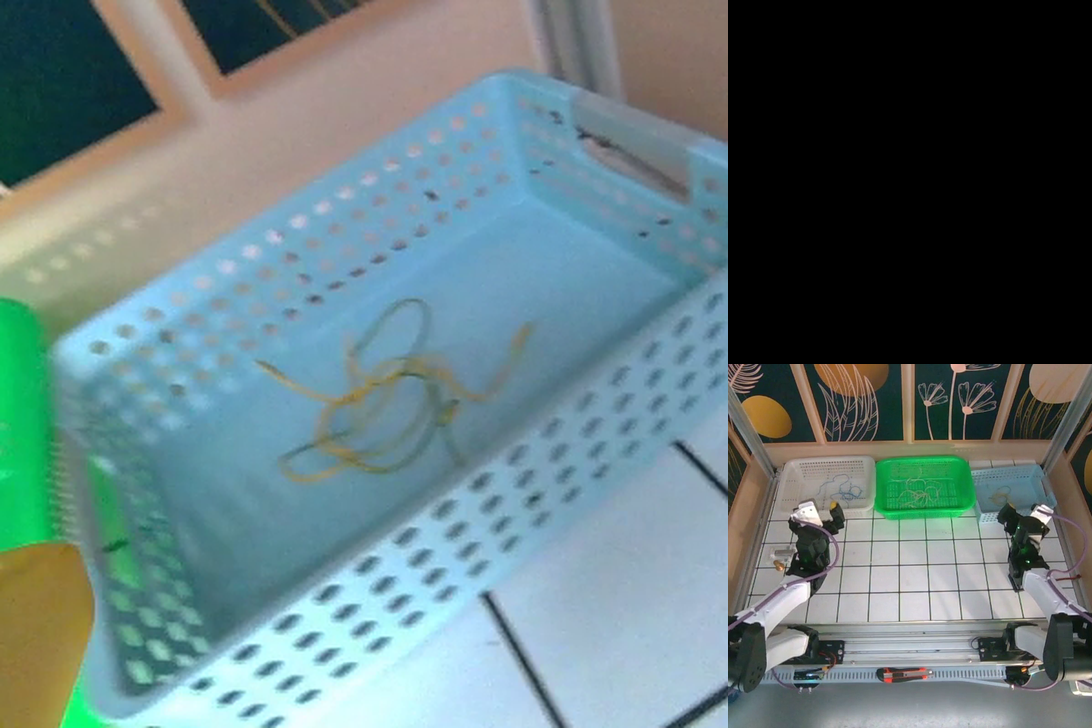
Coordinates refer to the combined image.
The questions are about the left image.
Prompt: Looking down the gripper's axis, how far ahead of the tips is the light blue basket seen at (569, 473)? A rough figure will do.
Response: Roughly 6 in ahead of the tips.

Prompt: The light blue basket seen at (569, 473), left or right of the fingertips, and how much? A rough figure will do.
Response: Best guess: 2 in right.

